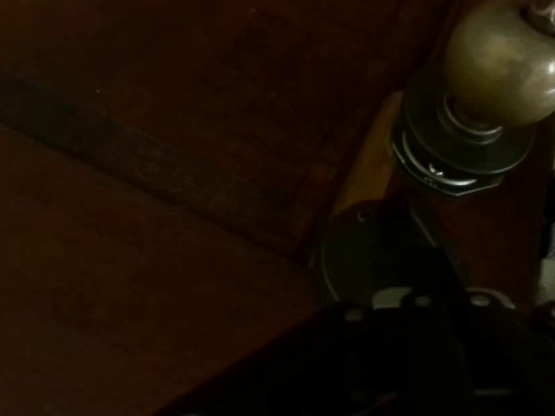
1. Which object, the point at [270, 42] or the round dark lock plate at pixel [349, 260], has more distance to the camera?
Between the point at [270, 42] and the round dark lock plate at pixel [349, 260], the more distant from the lens is the point at [270, 42].
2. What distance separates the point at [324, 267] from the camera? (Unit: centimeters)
In camera coordinates, the point at [324, 267] has a depth of 18.6 cm.
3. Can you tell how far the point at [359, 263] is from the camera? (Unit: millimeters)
The point at [359, 263] lies at roughly 187 mm from the camera.
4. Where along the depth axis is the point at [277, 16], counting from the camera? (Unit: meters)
The camera is separated from the point at [277, 16] by 0.306 m.
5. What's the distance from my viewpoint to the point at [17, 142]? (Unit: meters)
The point at [17, 142] appears at a camera distance of 0.206 m.
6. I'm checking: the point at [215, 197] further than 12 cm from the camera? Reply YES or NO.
YES
